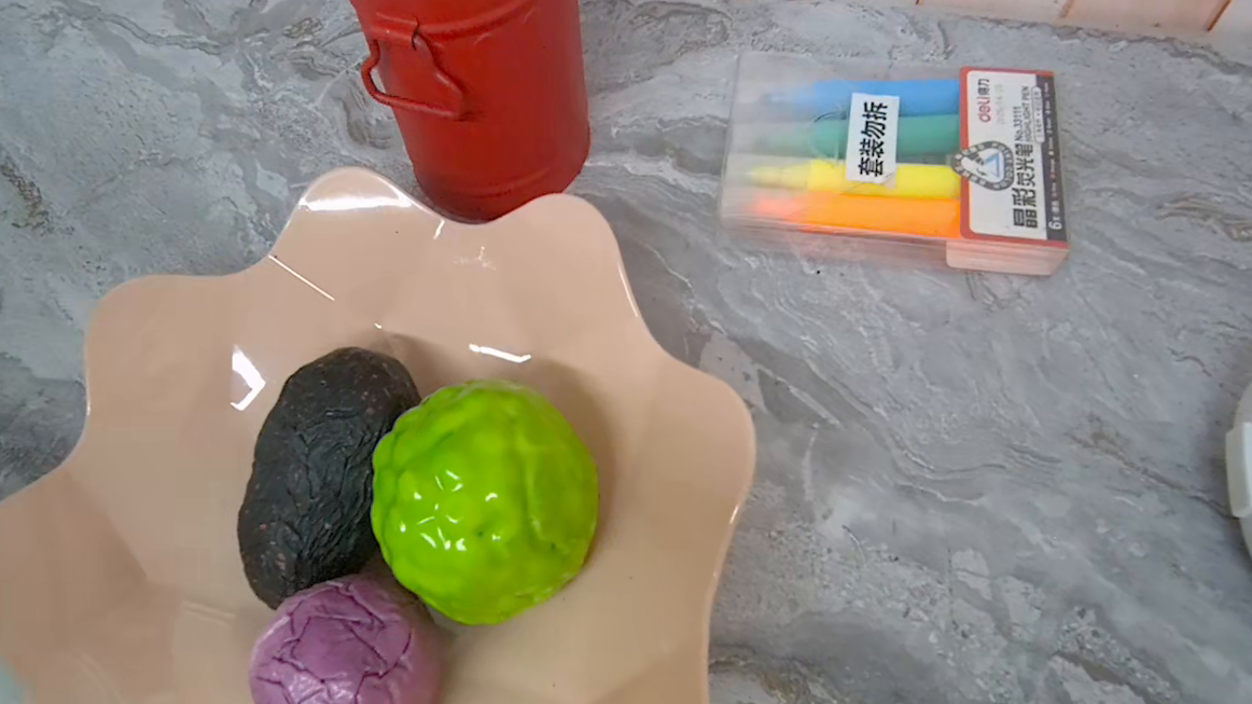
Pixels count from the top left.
Q1. Up or down in the image: which way must the bumpy green ball at pixel [485, 471] move to reach the highlighter pack at pixel [887, 156]?
A1. up

Q2. In the photo, does the small purple ball at pixel [348, 668] lie right or left of the highlighter pack at pixel [887, 156]?
A2. left

Q3. With the small purple ball at pixel [348, 668] as the goal, is the required motion of the fruit bowl at pixel [97, 575] to the left or to the right in the image?
A3. right

Q4. Is the fruit bowl at pixel [97, 575] sitting left or right of the bumpy green ball at pixel [485, 471] in the photo?
A4. left

Q5. Judging by depth from the camera, is the bumpy green ball at pixel [485, 471] closer or farther than the highlighter pack at pixel [887, 156]?
A5. closer

